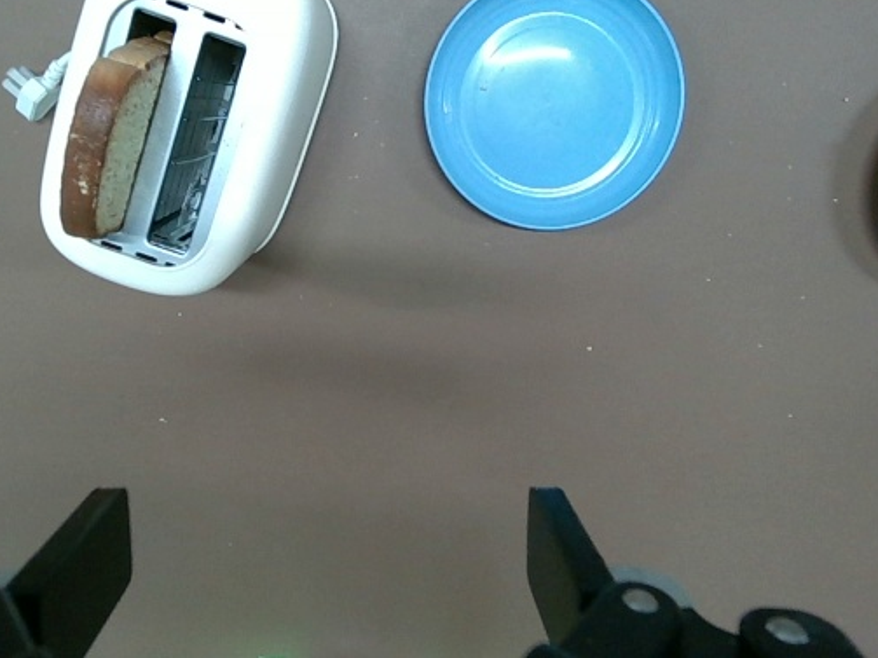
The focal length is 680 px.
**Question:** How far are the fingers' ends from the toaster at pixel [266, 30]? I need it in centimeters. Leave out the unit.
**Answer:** 28.7

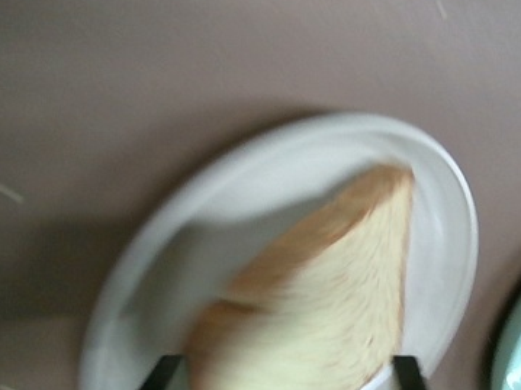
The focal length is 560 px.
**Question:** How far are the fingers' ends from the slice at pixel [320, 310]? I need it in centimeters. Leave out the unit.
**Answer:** 5.9

